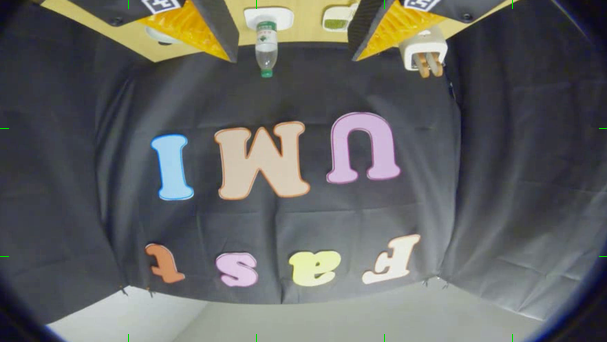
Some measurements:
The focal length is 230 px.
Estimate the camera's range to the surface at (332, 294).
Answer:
Approx. 976 mm
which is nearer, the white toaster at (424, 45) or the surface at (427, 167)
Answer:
The white toaster at (424, 45)
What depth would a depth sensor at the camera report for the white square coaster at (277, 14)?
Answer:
Approx. 482 mm
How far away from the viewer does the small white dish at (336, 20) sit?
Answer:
Approx. 518 mm
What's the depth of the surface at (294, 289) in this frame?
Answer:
Approx. 946 mm
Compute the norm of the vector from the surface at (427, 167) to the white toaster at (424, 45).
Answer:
Approx. 617 mm
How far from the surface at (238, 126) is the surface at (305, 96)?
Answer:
Approx. 282 mm
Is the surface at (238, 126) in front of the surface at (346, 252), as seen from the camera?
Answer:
Yes
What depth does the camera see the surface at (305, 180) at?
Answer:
Approx. 852 mm
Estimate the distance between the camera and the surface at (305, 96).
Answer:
Approx. 797 mm
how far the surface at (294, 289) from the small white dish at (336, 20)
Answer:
Approx. 1241 mm
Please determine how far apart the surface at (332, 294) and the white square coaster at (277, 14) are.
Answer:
Approx. 1331 mm
